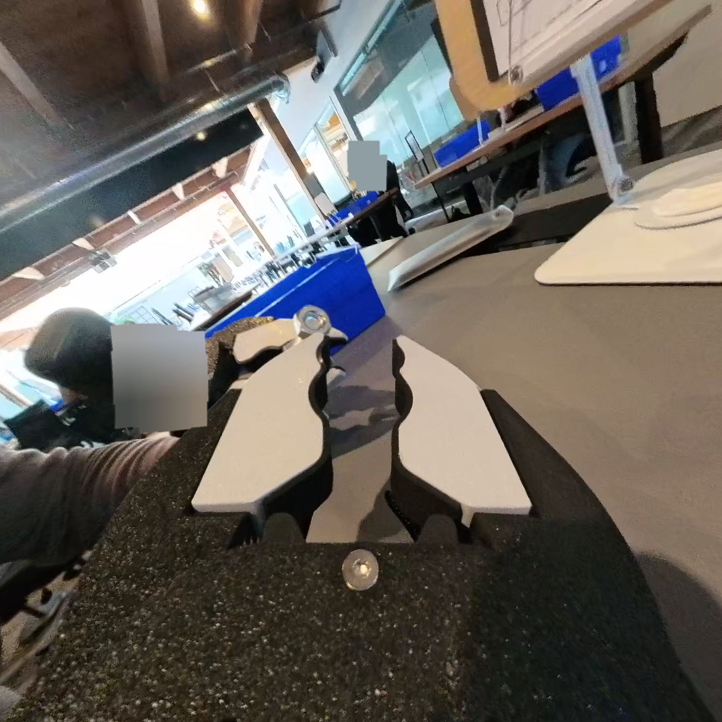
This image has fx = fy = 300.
Input: What distance is the point at <232, 389> from the camera at? Reply in plain English.
Output: The point at <232, 389> sits about 0.093 m away.
Input: In terms of distance to the camera, which is greater: the point at <0, 602> or the point at <230, 129>? Reply in plain English.
Output: The point at <230, 129> is the farther one.
Input: Is the point at <293, 285> or is the point at <66, 712> the farther one from the camera? Reply in plain English.
Output: Looks like the point at <293, 285>.
Input: In this photo, does the point at <78, 142> lie less than 2 m from the point the shot was taken from? (yes/no)
Output: No
Input: distance camera the point at <36, 119>
Reply in plain English.
Output: About 3.202 m from the camera.
Input: Quick check: how far is the point at <230, 129> from the point at <66, 712>? Reply in plain English.
Output: About 6.116 m apart.
